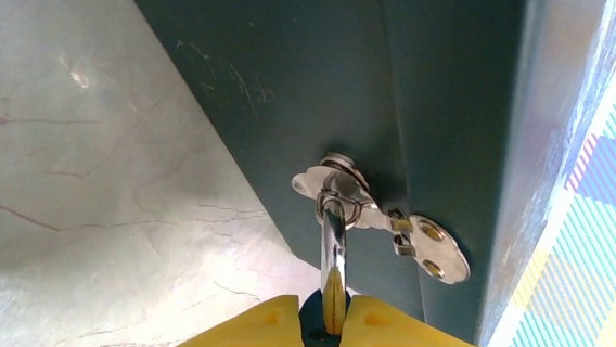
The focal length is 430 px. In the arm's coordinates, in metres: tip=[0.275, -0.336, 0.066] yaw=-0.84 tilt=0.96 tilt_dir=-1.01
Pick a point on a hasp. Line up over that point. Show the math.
Hasp: pixel (353, 203)
Where the gripper would land: (180, 236)
Error right in the image: about 0.012 m
Error up in the image: about 0.024 m
Image right, in the arm's axes = (cos(yaw), sin(yaw)) = (cos(-0.84), sin(-0.84)) = (0.667, -0.745)
Image up, in the arm's axes = (-sin(yaw), cos(yaw)) = (0.745, 0.667)
Move = error right * image right + error up * image up = 0.012 * (0.667, -0.745) + 0.024 * (0.745, 0.667) = (0.026, 0.007) m
Target = tip + move = (0.275, -0.336) + (0.026, 0.007) = (0.301, -0.329) m
Length of the move = sqrt(0.026^2 + 0.007^2) = 0.027 m
Already lined up (within 0.02 m)? 0.027 >= 0.02, so no
